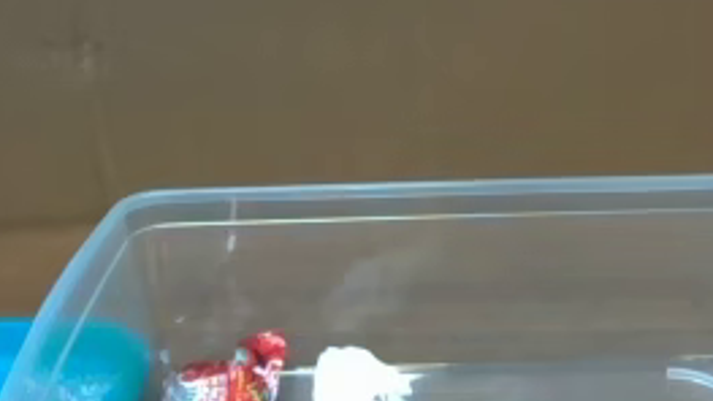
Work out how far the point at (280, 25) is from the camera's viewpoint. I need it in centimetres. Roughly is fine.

58 cm

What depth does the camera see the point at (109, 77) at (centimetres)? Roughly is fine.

59 cm

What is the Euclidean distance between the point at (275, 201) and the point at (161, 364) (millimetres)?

99 mm

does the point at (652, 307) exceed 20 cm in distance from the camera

yep

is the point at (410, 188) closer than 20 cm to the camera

nope

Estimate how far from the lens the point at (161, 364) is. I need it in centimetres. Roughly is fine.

43 cm

